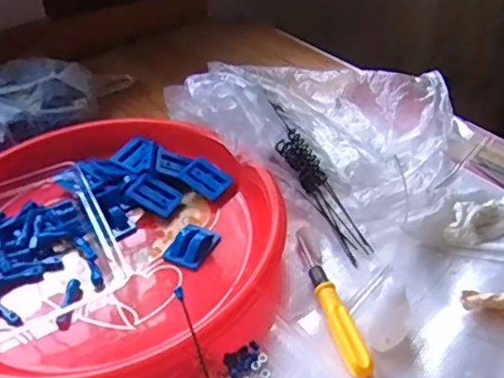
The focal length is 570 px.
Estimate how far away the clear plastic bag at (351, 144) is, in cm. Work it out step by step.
Edge pixels: (168, 113), (457, 126)
True size: about 29.1 cm
Size in pixels = sqrt((457 - 168)^2 + (126 - 113)^2) = 289 px
Depth = focal length * true size / size in pixels = 570 * 29.1 / 289 = 57.4 cm
